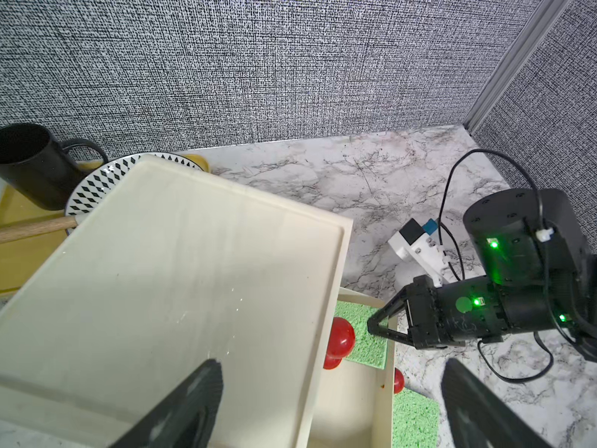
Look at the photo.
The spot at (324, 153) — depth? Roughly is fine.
approximately 57 centimetres
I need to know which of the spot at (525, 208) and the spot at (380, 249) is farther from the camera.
the spot at (380, 249)
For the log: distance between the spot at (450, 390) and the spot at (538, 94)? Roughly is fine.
approximately 79 centimetres
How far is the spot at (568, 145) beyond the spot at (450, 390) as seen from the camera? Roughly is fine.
approximately 44 centimetres
